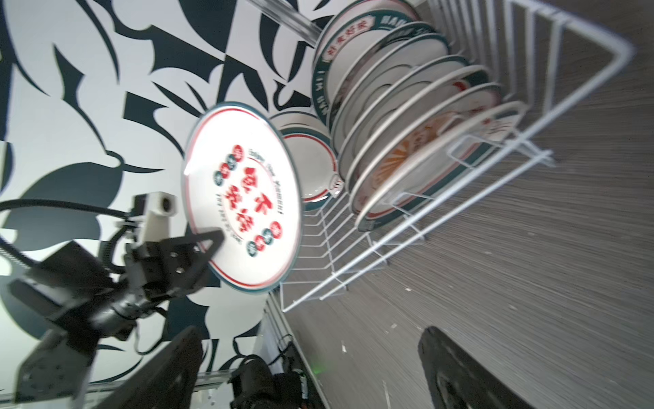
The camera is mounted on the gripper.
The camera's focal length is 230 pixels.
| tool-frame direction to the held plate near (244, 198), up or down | down |
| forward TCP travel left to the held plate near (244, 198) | 17.9 centimetres |
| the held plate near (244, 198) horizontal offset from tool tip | 8.5 centimetres left |
